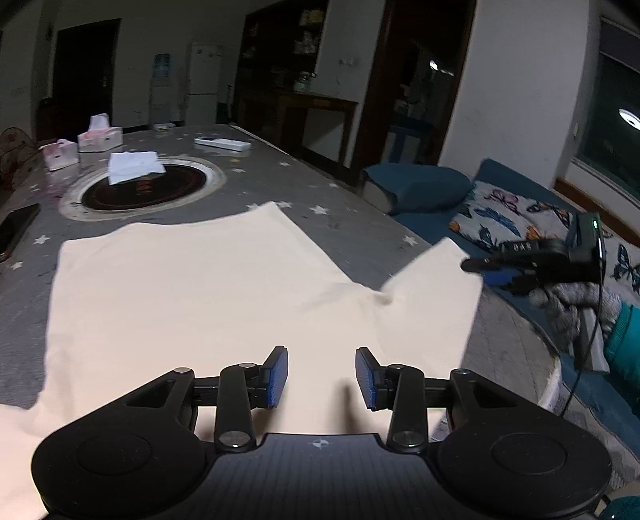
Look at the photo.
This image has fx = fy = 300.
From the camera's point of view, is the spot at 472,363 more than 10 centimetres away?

Yes

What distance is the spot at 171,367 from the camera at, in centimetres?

Around 17.6 centimetres

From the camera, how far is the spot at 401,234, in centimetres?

Around 41.6 centimetres

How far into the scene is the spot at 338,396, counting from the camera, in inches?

Around 7.3 inches

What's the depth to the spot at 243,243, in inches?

Around 12.0 inches

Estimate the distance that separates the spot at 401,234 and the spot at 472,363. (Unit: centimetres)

Around 23.3 centimetres

